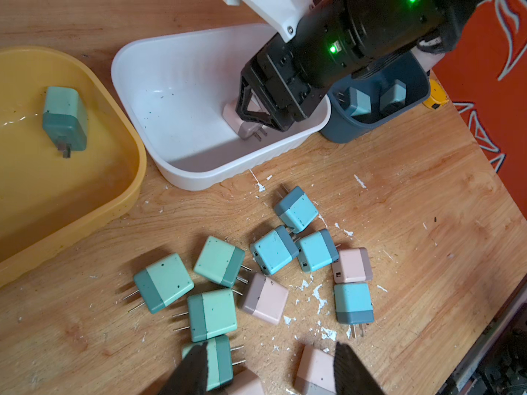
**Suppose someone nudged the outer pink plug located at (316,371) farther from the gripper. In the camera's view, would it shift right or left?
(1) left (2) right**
2

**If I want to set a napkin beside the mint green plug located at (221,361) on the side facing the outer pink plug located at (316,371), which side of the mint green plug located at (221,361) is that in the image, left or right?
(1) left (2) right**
2

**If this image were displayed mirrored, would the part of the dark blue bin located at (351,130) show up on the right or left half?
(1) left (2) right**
1

